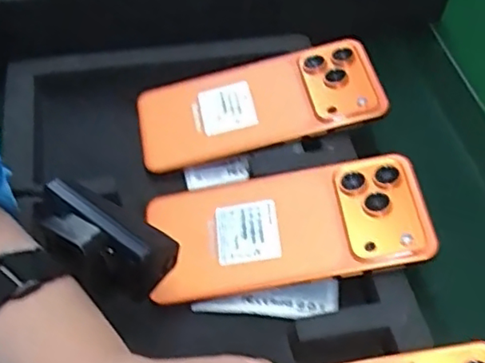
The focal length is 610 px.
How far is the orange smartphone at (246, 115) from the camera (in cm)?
41.6
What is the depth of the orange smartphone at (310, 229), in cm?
35.8
